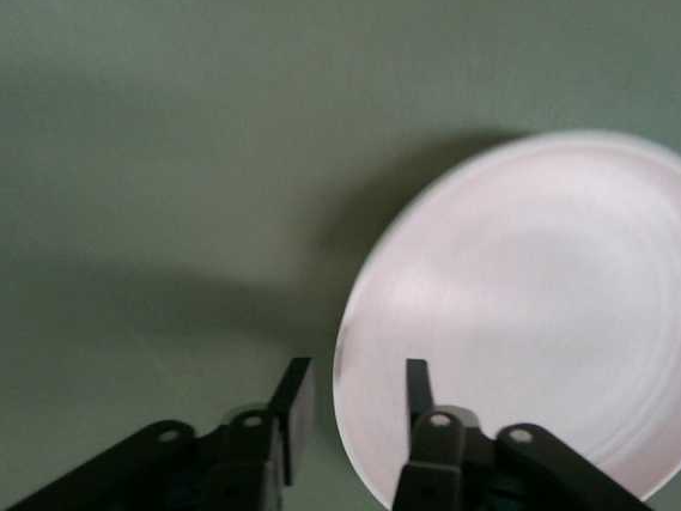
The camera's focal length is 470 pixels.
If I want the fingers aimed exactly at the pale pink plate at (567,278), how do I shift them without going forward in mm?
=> 93 right, then 36 up
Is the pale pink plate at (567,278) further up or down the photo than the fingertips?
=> up
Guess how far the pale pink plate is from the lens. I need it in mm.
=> 210
